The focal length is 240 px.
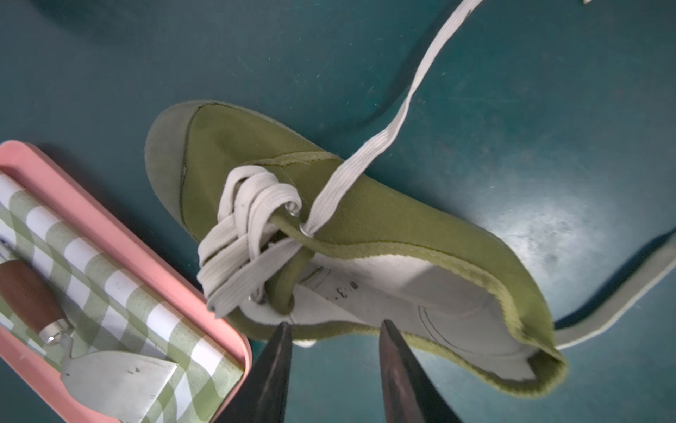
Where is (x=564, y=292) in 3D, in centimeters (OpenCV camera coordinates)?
(15.0, 5.3, 15.4)

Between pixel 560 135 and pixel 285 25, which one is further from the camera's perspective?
pixel 285 25

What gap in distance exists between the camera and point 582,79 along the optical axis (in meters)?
0.138

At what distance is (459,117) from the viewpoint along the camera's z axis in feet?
0.501

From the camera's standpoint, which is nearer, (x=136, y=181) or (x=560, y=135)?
(x=560, y=135)

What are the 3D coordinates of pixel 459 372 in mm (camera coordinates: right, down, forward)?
(92, 116, 175)

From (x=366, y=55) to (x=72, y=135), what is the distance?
0.272 m

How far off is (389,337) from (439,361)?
12.5 cm

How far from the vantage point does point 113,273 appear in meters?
0.208

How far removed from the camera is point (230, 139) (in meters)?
0.149

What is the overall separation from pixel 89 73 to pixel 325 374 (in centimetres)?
31.5

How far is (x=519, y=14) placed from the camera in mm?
140

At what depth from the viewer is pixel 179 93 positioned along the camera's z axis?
190 millimetres

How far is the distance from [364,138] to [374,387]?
0.182 m

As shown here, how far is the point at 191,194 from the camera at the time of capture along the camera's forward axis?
0.182m

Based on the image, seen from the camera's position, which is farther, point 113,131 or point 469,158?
point 113,131

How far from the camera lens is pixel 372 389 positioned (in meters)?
0.191
